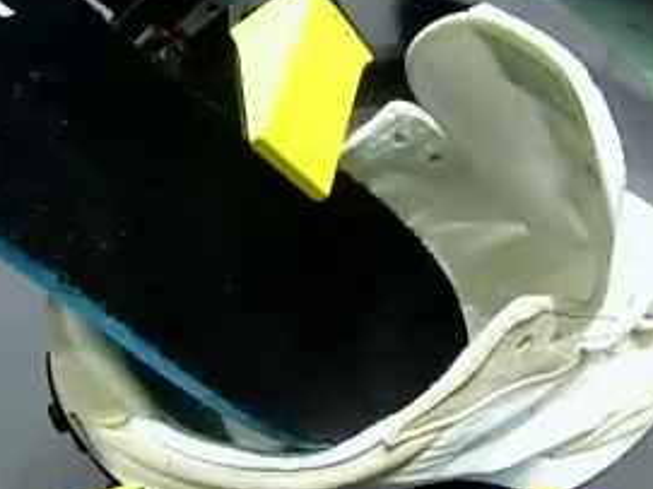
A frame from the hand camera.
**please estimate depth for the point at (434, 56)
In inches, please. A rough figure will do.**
5

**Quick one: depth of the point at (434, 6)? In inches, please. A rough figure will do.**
20

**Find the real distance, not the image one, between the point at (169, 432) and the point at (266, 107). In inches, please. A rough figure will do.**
3

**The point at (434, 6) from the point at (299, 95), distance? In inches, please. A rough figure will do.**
20

